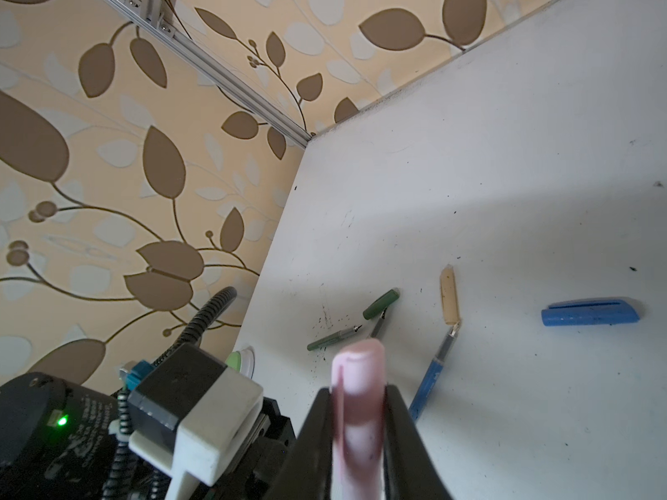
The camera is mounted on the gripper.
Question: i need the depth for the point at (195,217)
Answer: 72.0 cm.

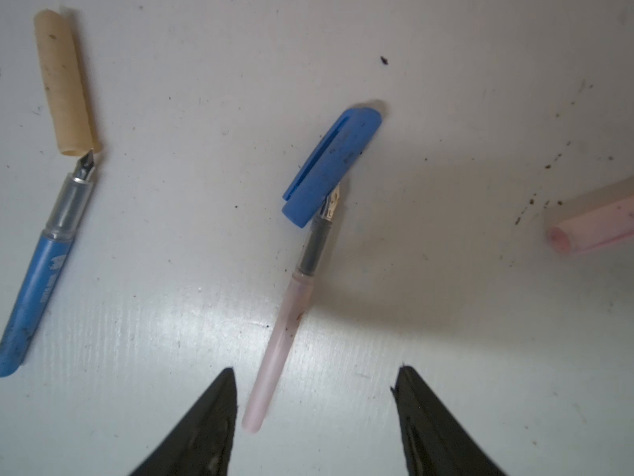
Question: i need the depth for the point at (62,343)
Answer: 14.4 cm.

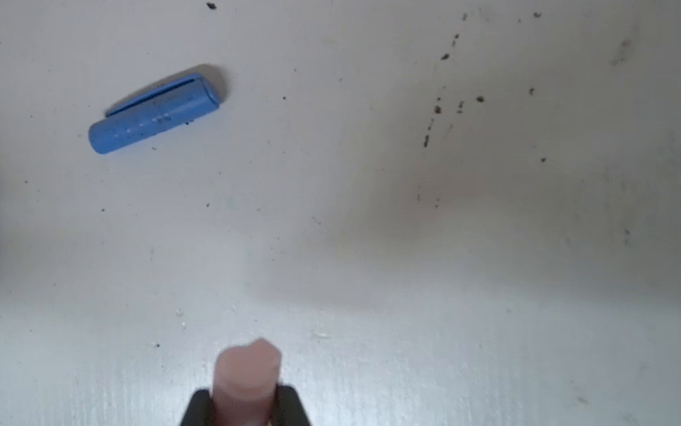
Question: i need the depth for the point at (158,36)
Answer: 16.7 cm.

